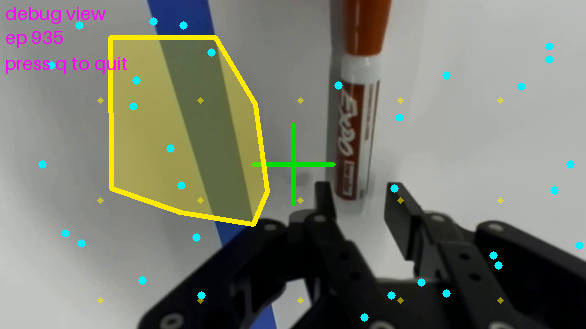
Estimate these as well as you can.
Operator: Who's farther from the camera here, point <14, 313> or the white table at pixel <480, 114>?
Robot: point <14, 313>
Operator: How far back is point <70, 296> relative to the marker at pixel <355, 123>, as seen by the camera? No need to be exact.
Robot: 4 in
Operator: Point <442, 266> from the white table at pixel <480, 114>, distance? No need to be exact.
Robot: 4 in
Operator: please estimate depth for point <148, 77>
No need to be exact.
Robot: 6 in
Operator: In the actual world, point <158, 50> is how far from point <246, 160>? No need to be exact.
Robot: 3 in
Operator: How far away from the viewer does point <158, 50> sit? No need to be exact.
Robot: 6 in
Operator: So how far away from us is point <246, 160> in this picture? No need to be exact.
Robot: 7 in
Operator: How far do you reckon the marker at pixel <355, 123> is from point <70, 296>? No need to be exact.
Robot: 10 in
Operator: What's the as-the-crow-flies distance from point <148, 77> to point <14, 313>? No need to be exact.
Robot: 10 in
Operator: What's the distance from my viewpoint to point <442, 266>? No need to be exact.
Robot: 4 in
